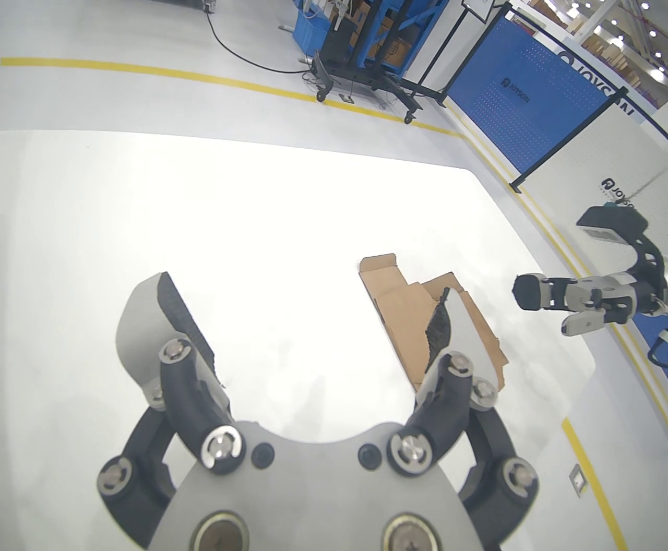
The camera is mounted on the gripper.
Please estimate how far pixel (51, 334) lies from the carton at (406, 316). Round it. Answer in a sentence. The estimated distance from the carton at (406, 316) to pixel (51, 334) is 38 cm.
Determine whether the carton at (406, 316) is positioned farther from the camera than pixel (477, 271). No
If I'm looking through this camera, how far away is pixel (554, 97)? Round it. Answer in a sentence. Relative to the camera, pixel (554, 97) sits at a depth of 216 cm.
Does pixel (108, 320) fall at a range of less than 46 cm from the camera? Yes
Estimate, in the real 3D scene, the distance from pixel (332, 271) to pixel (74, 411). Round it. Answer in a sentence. The 3D distance between pixel (332, 271) and pixel (74, 411) comes to 29 cm.
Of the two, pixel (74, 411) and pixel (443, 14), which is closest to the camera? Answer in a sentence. From the camera's viewpoint, the closer of pixel (74, 411) and pixel (443, 14) is pixel (74, 411).
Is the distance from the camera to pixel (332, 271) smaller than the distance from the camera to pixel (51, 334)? No
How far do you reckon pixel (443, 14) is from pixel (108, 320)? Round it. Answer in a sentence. As the crow flies, pixel (443, 14) to pixel (108, 320) is 375 cm.
